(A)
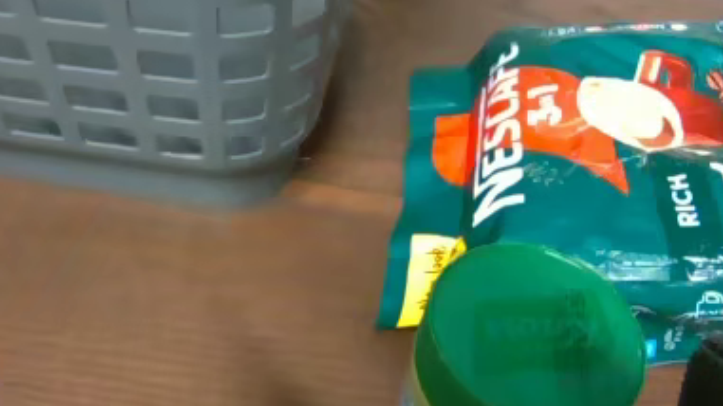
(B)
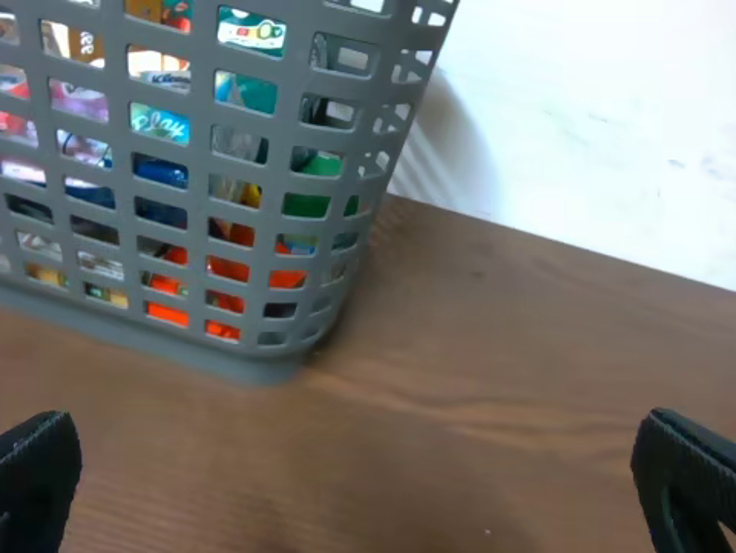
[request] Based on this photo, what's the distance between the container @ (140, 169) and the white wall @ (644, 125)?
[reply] approx. 53.1 cm
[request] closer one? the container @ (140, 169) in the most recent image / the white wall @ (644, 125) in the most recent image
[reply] the container
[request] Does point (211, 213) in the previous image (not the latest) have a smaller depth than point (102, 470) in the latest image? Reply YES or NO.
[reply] NO
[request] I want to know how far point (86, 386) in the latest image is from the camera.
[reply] approx. 29.1 cm
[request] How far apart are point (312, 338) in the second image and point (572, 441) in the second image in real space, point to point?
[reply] approx. 19.8 cm
